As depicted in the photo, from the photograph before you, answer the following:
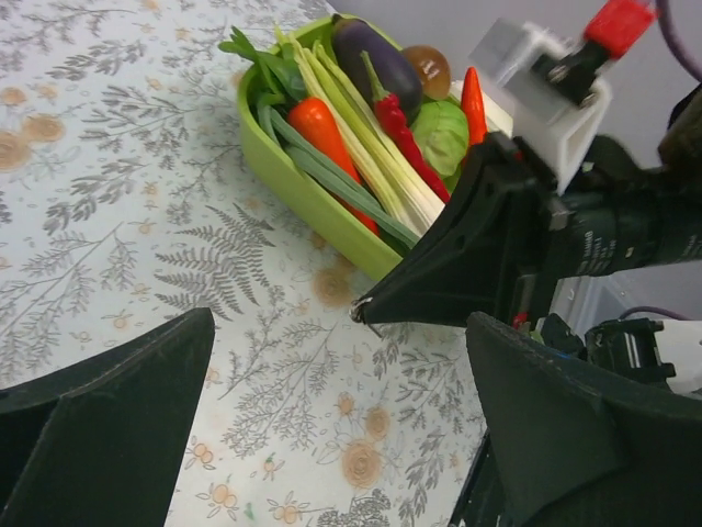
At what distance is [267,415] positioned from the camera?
14.59 inches

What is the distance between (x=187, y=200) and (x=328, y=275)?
0.524 feet

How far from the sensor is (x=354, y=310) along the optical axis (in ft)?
0.923

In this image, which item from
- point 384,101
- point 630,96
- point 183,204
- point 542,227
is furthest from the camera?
point 630,96

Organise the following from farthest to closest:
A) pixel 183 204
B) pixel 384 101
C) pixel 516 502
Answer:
1. pixel 384 101
2. pixel 183 204
3. pixel 516 502

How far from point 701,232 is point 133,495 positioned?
0.899 feet

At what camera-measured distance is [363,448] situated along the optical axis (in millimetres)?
401

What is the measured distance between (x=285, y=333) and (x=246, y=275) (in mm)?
67

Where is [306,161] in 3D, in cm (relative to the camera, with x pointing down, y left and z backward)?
(-9.3, 3.2, -38.1)

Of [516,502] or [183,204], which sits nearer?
[516,502]

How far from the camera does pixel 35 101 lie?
15.02 inches

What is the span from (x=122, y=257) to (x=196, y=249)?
63mm

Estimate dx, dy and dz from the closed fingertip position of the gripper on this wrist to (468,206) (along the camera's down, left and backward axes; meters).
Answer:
(-0.051, -0.071, -0.087)

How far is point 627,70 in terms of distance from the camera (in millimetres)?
542

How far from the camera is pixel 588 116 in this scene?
0.184 m

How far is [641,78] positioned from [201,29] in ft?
1.808

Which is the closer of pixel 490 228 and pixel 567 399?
pixel 567 399

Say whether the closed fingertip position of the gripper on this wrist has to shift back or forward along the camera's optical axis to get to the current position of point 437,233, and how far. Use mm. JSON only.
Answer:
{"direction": "forward", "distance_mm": 103}

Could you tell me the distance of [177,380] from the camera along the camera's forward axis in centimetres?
11.9

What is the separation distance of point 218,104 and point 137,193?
0.150 metres

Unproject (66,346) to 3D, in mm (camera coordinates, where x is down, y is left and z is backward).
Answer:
(59, 208, -321)

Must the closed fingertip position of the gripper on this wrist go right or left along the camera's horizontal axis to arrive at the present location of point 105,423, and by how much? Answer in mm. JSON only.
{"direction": "left", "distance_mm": 45}

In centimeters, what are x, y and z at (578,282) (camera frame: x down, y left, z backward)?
(2.4, -37.4, -67.7)

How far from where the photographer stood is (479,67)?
0.193 m

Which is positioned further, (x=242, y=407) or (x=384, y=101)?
(x=384, y=101)

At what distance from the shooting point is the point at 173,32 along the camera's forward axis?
487 mm

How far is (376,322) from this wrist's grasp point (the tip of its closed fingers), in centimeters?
13.1
